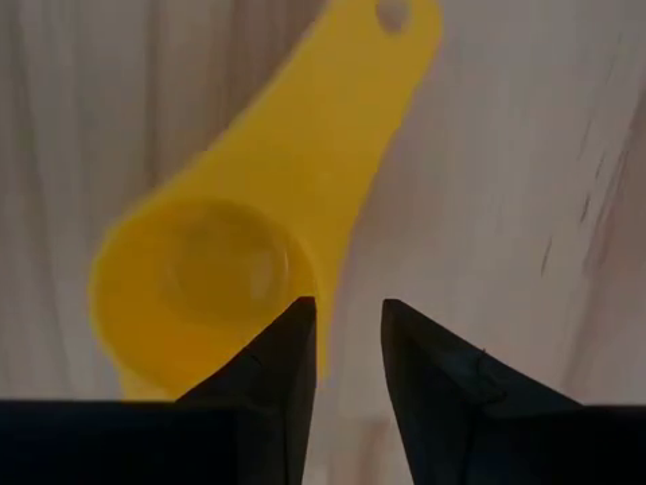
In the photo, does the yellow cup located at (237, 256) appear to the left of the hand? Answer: yes
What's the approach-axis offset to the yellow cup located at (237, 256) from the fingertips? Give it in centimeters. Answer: About 3.7 cm, forward only.
